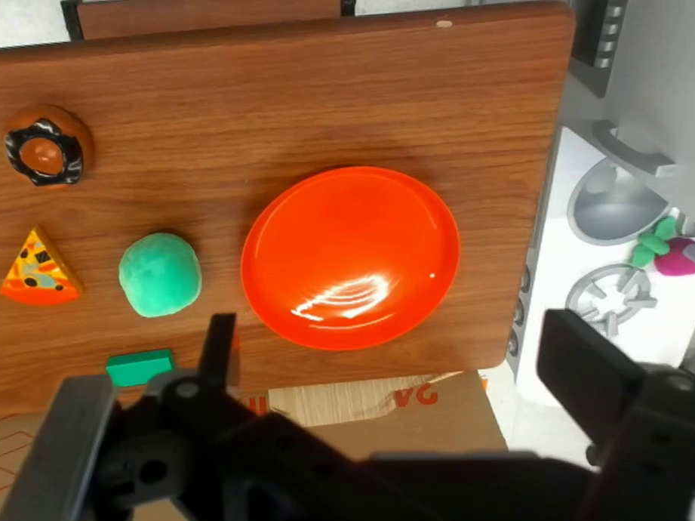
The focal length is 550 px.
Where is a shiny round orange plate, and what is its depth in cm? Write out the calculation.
Location: (352, 235)
Edges: (241, 258), (459, 258)
Apparent size = 459 − 241 = 218 px
Actual size ≈ 18.4 cm
Depth = focal length × actual size ÷ apparent size = 550 × 18.4 ÷ 218 = 46.4 cm
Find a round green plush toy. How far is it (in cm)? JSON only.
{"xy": [161, 274], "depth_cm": 41.0}
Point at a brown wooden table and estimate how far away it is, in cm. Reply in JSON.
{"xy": [171, 112], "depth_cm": 39.6}
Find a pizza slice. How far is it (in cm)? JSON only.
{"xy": [41, 272], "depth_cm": 44.7}
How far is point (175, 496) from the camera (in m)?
0.116
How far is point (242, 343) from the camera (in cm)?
52.7
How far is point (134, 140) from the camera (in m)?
0.406
